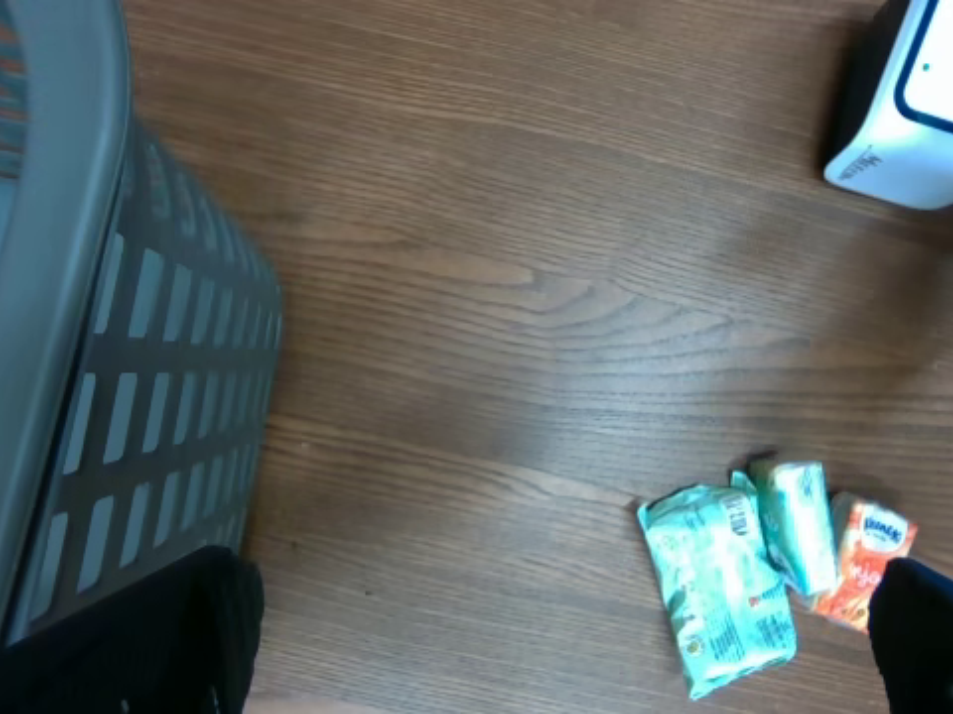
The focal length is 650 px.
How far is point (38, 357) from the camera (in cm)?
12.0
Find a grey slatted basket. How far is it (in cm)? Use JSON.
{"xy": [28, 237], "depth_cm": 12.1}
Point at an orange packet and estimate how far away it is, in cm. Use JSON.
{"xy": [876, 532], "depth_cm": 39.5}
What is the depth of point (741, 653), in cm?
37.8
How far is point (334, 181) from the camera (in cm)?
39.7
